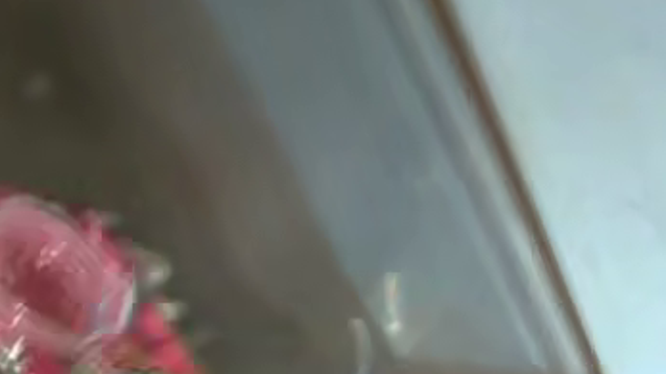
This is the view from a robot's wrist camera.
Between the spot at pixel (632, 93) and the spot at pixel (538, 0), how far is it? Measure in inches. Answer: 2.8 in.
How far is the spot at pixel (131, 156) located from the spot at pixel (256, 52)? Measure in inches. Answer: 2.8 in.
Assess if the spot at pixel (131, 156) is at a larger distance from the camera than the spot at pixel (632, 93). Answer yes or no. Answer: No.
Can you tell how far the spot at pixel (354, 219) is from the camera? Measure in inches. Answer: 11.4 in.
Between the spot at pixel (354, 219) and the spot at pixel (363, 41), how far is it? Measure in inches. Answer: 3.5 in.
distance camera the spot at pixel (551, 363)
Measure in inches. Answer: 9.9 in.
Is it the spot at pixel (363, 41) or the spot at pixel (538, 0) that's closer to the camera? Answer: The spot at pixel (363, 41).
